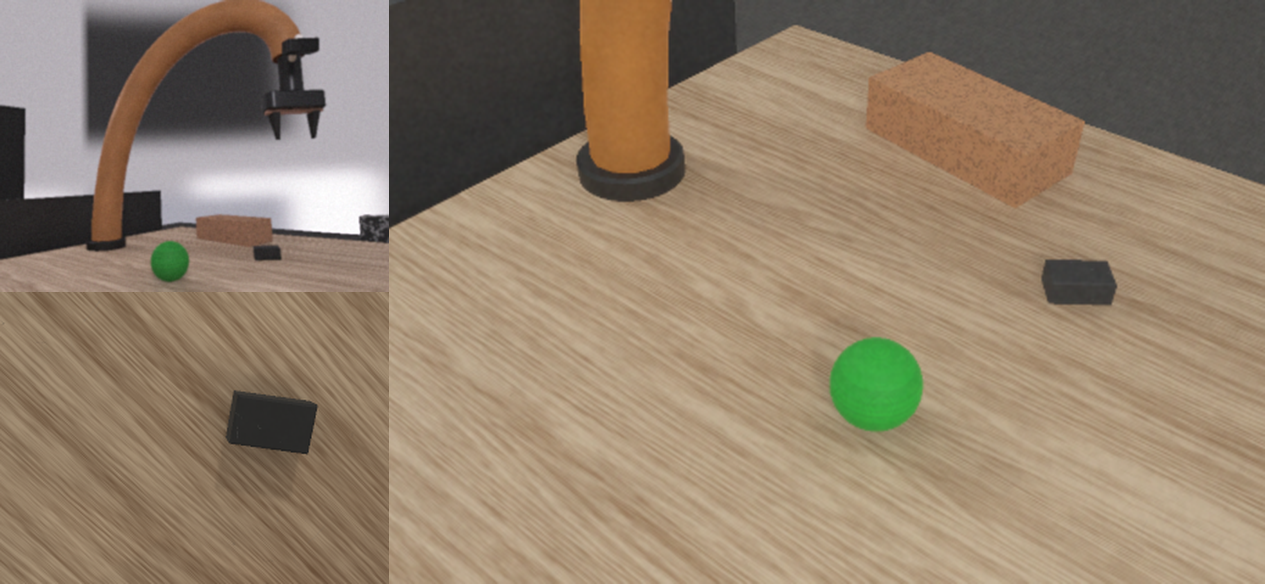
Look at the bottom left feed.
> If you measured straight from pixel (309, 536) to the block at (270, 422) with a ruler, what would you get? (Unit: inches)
About 3.3 inches
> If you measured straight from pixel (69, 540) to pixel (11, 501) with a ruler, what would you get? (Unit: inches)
About 1.7 inches
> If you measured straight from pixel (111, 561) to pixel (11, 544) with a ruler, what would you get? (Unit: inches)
About 2.5 inches
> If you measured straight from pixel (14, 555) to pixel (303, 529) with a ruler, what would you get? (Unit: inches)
About 7.3 inches
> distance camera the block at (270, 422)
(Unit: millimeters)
About 340 millimeters
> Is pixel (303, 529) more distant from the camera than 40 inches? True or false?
False
